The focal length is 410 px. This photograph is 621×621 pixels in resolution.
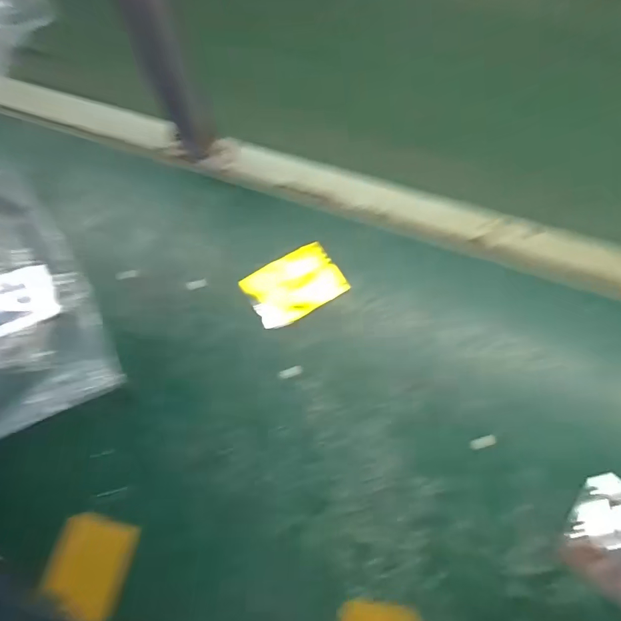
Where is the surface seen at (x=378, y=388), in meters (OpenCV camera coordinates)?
(0.059, 0.067, 0.354)

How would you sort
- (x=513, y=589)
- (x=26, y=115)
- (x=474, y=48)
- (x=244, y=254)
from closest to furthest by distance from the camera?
(x=513, y=589) → (x=244, y=254) → (x=26, y=115) → (x=474, y=48)

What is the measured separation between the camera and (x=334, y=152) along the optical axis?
72.5 cm

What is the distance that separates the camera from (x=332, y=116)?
70.7cm

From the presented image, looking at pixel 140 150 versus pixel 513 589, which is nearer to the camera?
pixel 513 589

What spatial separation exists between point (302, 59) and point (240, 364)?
1.821 feet

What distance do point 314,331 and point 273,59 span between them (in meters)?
0.52

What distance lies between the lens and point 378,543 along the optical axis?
12.52 inches

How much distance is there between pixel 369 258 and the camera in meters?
0.40

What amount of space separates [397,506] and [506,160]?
57.3 centimetres

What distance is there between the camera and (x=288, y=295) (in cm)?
38.7

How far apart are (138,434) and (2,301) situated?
18.1cm

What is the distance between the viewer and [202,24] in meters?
0.62

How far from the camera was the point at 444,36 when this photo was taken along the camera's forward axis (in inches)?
25.21

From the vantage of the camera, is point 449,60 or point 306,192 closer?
point 306,192

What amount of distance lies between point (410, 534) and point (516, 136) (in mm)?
600

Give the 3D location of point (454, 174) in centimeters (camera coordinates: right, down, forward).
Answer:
(24.8, -23.3, 70.6)

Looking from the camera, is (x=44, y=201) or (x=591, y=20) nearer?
(x=44, y=201)

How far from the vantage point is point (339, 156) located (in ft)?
2.38

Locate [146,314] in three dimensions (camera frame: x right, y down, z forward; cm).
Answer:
(-15.1, 0.3, 37.9)

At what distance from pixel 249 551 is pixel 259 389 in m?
0.12

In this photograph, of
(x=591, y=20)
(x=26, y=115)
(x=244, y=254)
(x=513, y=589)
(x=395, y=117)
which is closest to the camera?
(x=513, y=589)

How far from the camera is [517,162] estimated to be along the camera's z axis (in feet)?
2.14
